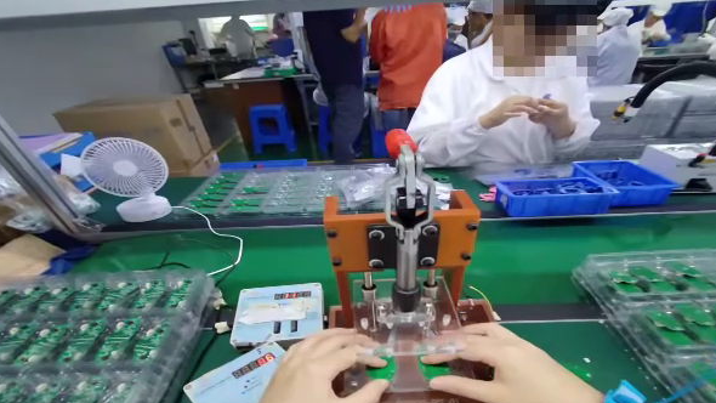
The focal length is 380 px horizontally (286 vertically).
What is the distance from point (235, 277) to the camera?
0.63 m

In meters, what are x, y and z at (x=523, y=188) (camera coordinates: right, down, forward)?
(0.366, -0.034, 0.864)

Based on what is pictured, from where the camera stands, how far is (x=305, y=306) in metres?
0.49

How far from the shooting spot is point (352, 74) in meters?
2.71

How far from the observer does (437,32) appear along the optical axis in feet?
7.82

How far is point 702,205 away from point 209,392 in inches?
42.34

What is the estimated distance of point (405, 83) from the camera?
258.6 cm

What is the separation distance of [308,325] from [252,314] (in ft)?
0.27

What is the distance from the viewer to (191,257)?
2.318 ft

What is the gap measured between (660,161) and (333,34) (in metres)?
2.19

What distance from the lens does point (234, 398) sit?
14.18 inches

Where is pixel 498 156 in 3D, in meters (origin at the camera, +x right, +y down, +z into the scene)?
(0.395, -0.162, 1.125)

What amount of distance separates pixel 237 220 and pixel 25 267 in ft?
1.41

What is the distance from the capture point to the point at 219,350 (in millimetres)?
467

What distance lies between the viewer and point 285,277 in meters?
0.61

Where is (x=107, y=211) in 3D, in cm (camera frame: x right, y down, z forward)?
(-61.8, 3.8, 95.8)
